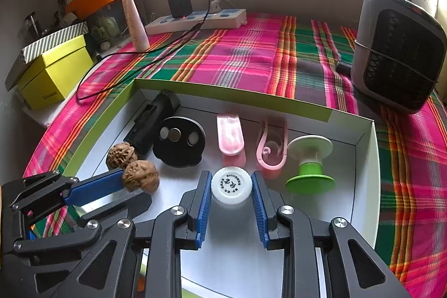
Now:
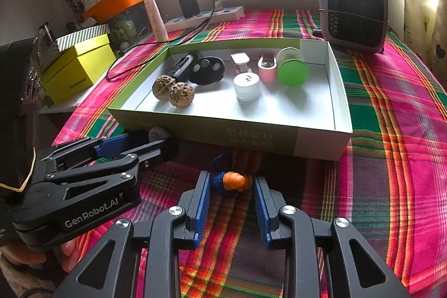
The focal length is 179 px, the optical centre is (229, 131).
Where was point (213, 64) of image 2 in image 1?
[188, 134]
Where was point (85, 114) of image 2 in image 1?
[50, 148]
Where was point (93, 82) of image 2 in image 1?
[64, 97]
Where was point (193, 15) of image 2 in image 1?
[183, 16]
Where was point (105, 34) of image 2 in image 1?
[81, 36]
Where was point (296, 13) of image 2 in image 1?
[312, 26]
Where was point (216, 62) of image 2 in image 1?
[192, 132]
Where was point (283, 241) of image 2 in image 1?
on the gripper
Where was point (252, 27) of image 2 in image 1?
[255, 44]
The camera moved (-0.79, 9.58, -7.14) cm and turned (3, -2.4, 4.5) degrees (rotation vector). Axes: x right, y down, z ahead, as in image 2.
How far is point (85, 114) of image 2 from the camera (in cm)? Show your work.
Same point in image 1: (50, 148)
Lens distortion: too large to triangulate
Estimated depth ≈ 26.7 cm
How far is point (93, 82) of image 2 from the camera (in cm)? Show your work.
Same point in image 1: (64, 97)
Lens distortion: too large to triangulate
Estimated depth ≈ 36.4 cm
